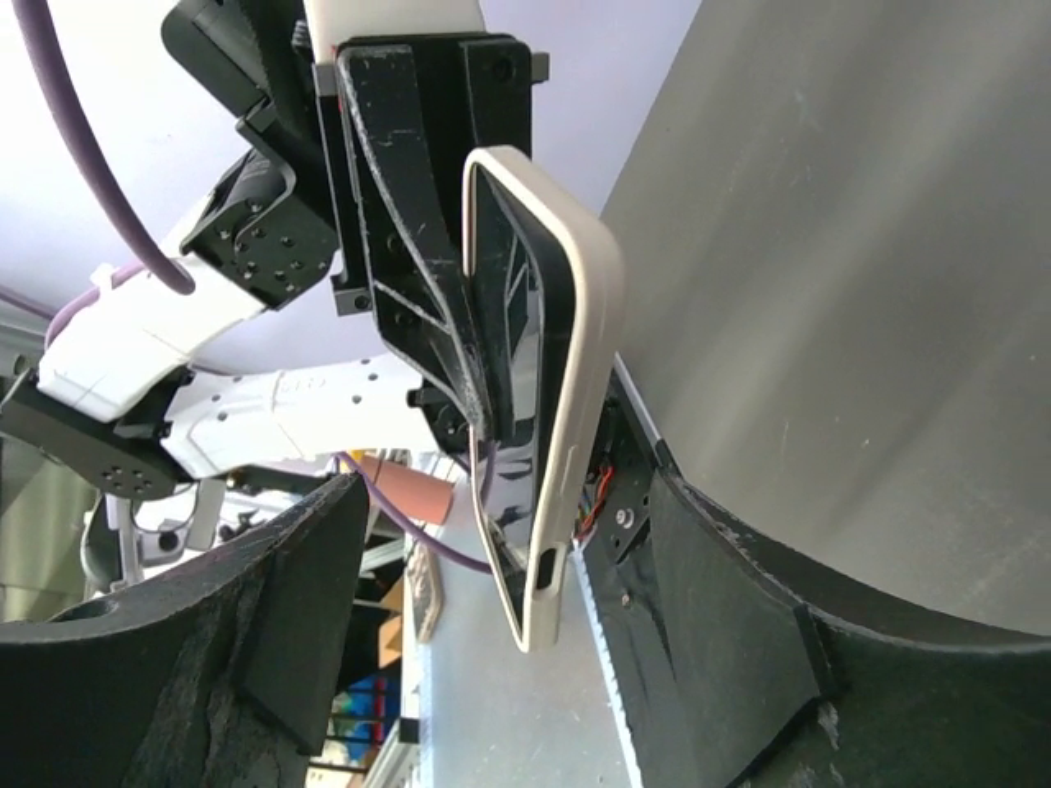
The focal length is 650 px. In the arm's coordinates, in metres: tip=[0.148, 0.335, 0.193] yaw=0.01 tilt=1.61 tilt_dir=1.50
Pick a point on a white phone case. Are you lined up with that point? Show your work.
White phone case: at (588, 245)
Going straight down, the gripper lands at: (1022, 632)
Gap right in the image ≈ 0.054 m (measured parallel to the ground, though from here the point appears left of the landing spot)
Gap up in the image ≈ 0.017 m
Image right, in the arm's axes = (cos(yaw), sin(yaw)) = (cos(0.01), sin(0.01)) = (1.000, 0.010)
Image up, in the arm's axes = (-sin(yaw), cos(yaw)) = (-0.010, 1.000)
Move = gap right × image right + gap up × image up = 0.054 × (1.000, 0.010) + 0.017 × (-0.010, 1.000) = (0.054, 0.018) m
New position = tip + move = (0.148, 0.335) + (0.054, 0.018) = (0.202, 0.353) m
Distance to move = √(0.054² + 0.018²) = 0.057 m
Lined up (within 0.02 m)? 0.057 ≥ 0.02, so no
